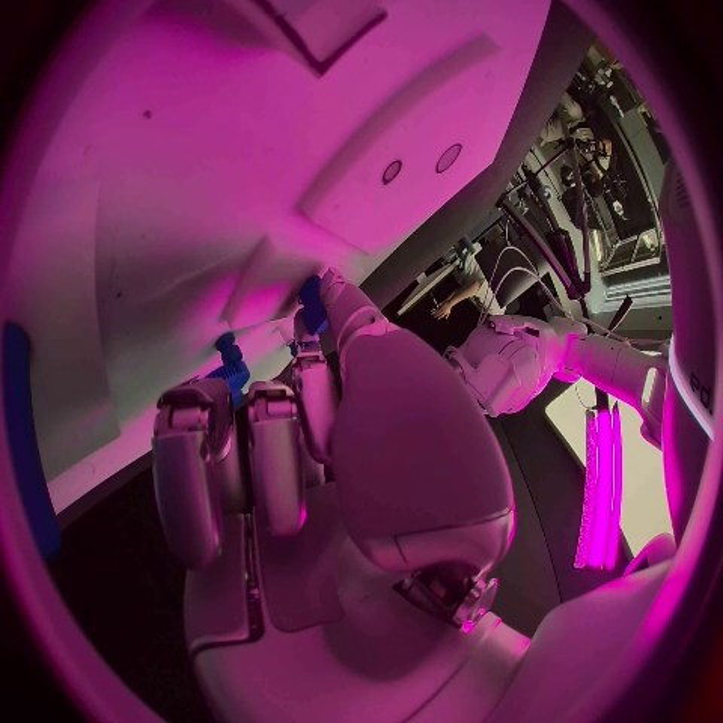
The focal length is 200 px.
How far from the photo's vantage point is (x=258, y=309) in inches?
4.29

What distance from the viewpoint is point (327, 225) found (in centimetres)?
9.0

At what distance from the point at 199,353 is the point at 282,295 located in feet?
0.200

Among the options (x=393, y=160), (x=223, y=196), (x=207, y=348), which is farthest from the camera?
(x=207, y=348)

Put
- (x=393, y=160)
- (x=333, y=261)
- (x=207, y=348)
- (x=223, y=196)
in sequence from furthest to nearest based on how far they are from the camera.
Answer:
(x=333, y=261)
(x=207, y=348)
(x=393, y=160)
(x=223, y=196)

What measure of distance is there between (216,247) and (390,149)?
0.259 feet

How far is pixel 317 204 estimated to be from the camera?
0.248 ft

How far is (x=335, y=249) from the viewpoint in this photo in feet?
0.408

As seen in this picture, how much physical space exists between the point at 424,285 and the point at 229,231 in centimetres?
158.3

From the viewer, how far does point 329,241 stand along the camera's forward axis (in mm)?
113

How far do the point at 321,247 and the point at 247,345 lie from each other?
0.091 m

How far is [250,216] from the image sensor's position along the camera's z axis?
0.209 ft

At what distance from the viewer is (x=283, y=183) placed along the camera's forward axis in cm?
6.2

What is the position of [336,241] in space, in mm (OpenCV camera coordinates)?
(-12, -61, 119)

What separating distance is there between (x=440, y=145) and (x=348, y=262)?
9.5cm

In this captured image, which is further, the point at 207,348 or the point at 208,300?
the point at 207,348

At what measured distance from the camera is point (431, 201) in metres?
0.146

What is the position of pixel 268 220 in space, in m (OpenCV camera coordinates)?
(-0.036, -0.047, 0.072)

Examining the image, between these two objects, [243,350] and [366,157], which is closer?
[366,157]

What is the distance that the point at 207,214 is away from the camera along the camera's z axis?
0.049 metres

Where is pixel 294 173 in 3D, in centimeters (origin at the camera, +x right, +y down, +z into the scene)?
(-2.3, -5.6, 6.2)

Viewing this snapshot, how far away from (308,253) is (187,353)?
0.279 feet

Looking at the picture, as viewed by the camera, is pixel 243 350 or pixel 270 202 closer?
pixel 270 202
